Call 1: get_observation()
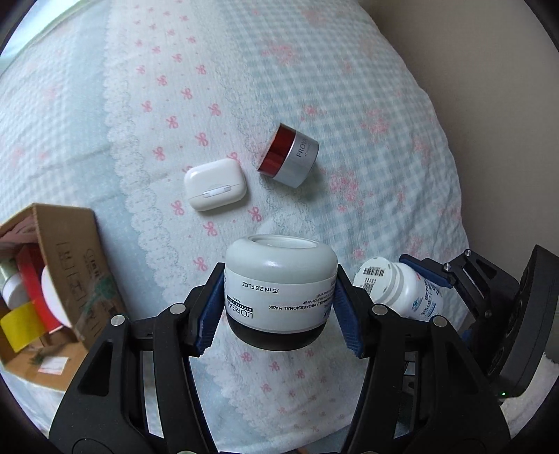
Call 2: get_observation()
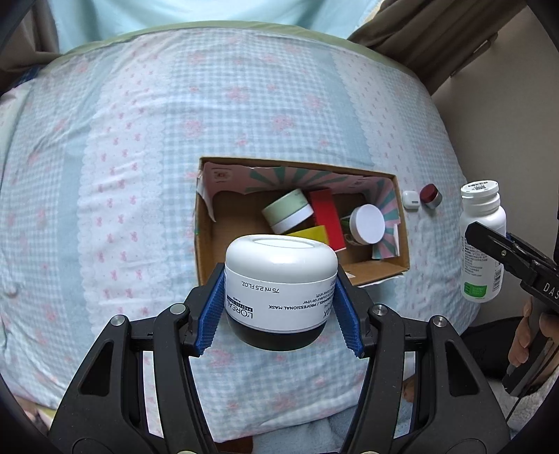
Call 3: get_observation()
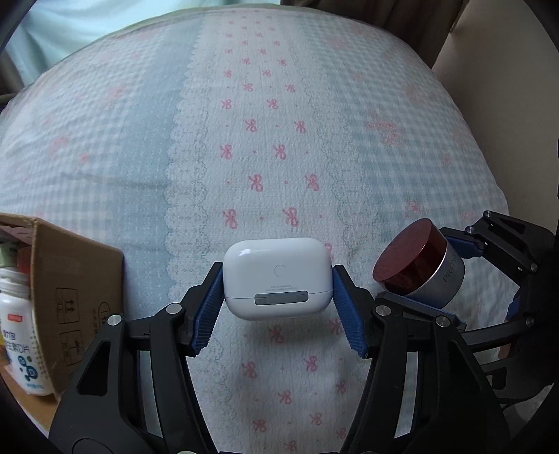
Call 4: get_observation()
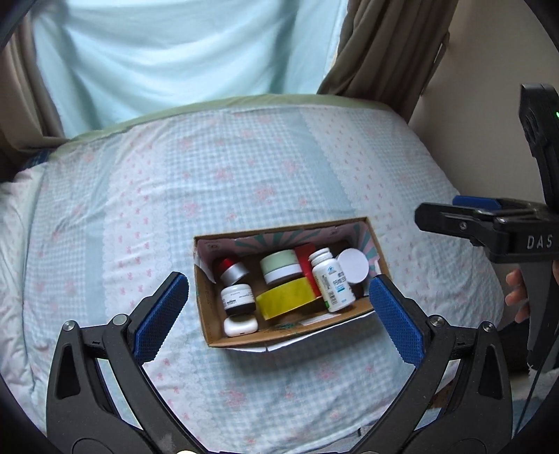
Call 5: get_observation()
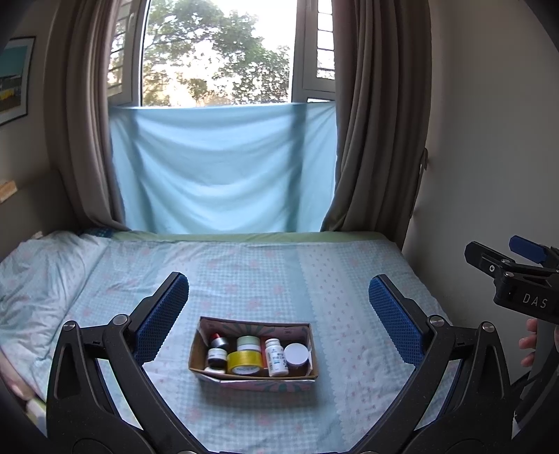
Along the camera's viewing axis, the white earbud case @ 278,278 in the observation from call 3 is 0.102 m out.
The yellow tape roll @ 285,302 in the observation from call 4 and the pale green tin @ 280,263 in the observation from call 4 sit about 0.072 m from each other.
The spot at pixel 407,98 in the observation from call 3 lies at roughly 0.248 m from the camera.
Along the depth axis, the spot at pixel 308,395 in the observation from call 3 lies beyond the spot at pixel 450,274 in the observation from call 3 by 0.031 m.
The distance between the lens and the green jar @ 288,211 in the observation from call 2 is 0.301 m.
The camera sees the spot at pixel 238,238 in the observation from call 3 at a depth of 0.163 m.
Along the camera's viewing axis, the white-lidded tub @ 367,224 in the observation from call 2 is 0.346 m out.
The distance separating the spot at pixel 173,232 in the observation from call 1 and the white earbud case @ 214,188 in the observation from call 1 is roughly 0.063 m.
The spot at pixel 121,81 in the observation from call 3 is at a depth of 0.203 m.
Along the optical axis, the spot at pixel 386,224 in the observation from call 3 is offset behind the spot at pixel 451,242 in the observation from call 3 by 0.062 m.
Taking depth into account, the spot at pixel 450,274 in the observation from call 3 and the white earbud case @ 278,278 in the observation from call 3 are 0.106 m apart.
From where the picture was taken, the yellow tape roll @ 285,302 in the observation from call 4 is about 0.304 m away.
